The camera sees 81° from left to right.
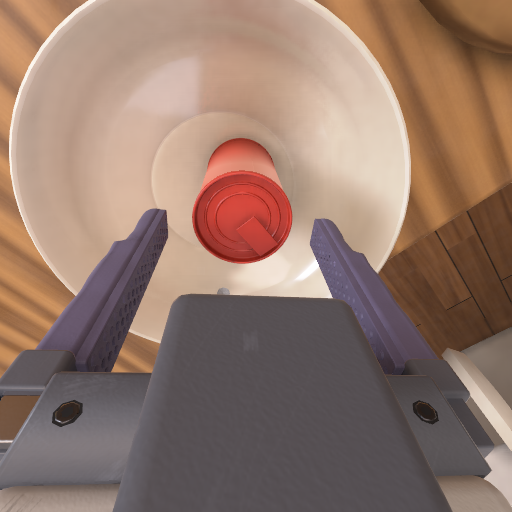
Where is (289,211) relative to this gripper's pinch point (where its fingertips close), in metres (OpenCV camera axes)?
(0.027, -0.009, 0.001)

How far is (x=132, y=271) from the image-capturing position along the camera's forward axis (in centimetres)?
10.9

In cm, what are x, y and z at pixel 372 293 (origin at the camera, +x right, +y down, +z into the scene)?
(4.3, 1.4, 10.9)

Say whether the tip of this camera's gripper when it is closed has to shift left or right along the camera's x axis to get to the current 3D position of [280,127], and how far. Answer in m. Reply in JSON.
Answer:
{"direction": "right", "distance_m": 0.028}

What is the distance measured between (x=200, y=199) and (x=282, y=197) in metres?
0.05

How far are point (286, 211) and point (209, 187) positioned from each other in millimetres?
46

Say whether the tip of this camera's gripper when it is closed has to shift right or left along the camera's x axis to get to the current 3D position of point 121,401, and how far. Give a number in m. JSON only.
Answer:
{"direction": "left", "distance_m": 0.017}

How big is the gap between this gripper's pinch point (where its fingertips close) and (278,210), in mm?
24

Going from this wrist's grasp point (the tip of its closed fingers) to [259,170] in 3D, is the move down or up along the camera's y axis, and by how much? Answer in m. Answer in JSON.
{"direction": "up", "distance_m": 0.032}

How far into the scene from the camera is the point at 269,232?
180 millimetres

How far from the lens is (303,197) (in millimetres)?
266

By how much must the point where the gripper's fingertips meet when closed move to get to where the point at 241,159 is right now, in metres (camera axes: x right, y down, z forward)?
(-0.001, -0.043, 0.014)

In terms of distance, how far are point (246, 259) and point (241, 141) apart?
0.333 feet

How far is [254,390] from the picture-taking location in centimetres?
3.5

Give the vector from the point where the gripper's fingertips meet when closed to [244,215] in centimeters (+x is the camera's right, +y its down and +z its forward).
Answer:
(0.2, -0.7, 0.5)

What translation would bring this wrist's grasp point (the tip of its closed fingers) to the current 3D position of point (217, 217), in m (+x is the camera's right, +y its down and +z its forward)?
(-0.014, -0.006, 0.005)

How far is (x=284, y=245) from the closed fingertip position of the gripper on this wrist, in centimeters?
12.5

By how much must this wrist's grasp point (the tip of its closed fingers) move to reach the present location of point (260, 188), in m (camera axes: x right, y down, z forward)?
(0.011, -0.021, -0.003)

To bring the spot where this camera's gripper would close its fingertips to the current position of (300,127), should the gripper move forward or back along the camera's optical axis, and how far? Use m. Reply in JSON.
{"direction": "forward", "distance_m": 0.064}

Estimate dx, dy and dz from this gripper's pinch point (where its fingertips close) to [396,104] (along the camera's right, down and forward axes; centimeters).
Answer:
(8.9, -7.1, 0.3)
